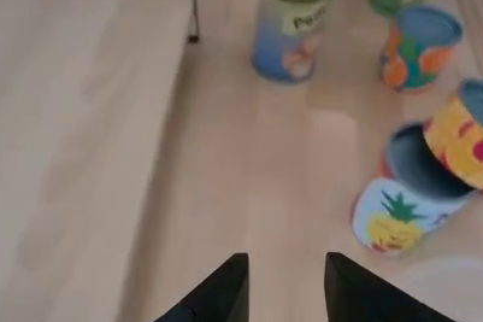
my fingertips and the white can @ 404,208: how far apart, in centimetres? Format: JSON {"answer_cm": 16.4}
